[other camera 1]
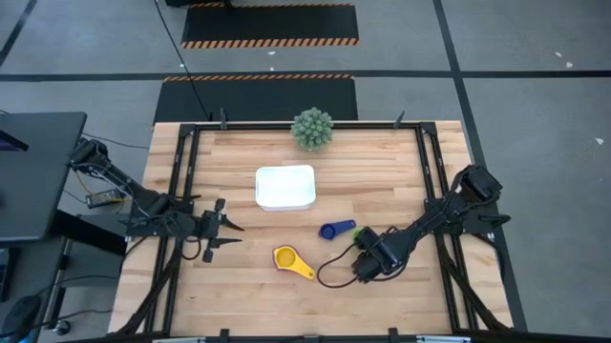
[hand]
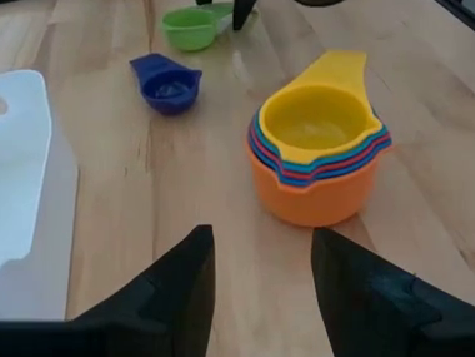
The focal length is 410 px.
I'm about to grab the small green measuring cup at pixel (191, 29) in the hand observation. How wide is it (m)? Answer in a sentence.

The span of the small green measuring cup at pixel (191, 29) in the hand observation from edge to edge is 0.077 meters.

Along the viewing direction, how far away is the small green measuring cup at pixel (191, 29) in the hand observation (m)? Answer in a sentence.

The picture puts the small green measuring cup at pixel (191, 29) in the hand observation at a depth of 0.418 meters.

